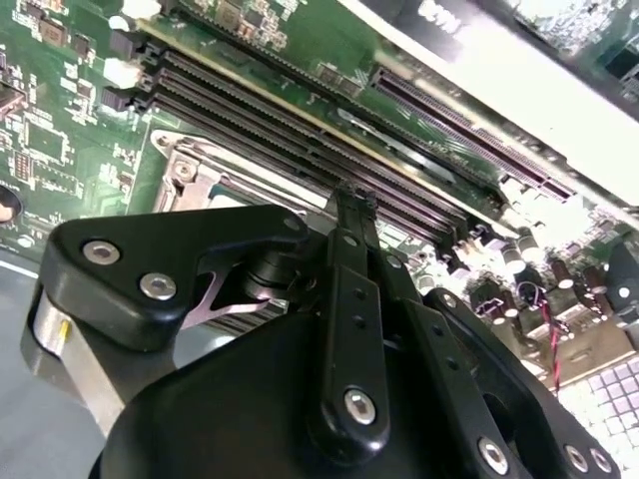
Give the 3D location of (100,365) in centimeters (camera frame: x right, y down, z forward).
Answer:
(-3.6, 2.1, 6.5)

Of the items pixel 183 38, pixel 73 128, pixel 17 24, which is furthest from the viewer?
pixel 73 128

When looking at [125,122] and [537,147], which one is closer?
[537,147]

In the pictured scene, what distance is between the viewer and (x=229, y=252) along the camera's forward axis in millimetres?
93

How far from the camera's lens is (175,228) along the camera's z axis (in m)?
0.088

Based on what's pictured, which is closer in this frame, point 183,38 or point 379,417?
point 379,417

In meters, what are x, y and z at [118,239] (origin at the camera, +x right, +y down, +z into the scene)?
(-0.039, 0.000, 0.077)

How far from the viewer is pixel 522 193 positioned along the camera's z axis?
0.159 m

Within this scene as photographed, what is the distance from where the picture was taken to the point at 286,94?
4.57 inches

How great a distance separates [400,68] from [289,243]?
69 mm

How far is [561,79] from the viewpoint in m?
0.065

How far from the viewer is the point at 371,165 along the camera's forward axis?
0.154 meters

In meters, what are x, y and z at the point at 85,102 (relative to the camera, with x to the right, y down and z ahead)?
(-0.091, -0.053, 0.153)

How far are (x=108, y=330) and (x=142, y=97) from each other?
96mm

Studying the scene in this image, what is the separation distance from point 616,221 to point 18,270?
0.974ft

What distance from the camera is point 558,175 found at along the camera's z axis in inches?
2.92

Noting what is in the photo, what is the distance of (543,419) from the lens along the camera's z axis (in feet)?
0.271

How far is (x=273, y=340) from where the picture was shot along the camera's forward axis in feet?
0.248

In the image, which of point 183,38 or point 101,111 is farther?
point 101,111

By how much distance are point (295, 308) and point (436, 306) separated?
0.041m

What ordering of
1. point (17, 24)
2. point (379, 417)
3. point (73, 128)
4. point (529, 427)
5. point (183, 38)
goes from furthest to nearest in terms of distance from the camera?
point (73, 128), point (17, 24), point (183, 38), point (529, 427), point (379, 417)

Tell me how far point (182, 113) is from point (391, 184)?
85mm
